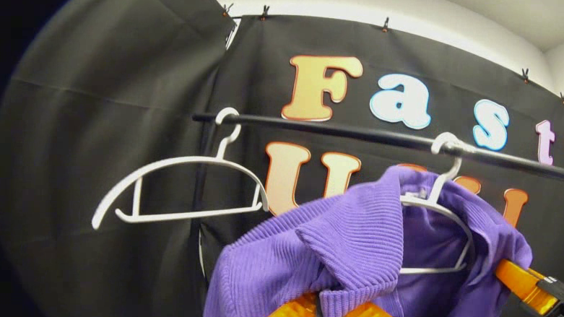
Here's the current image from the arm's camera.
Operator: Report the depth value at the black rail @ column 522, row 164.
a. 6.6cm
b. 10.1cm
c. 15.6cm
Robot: c
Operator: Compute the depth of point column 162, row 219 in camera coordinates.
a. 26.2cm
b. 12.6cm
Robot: a
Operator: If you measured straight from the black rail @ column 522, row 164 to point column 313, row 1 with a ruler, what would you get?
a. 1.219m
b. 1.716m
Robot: a
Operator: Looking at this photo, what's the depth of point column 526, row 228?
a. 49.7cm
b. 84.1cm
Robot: a
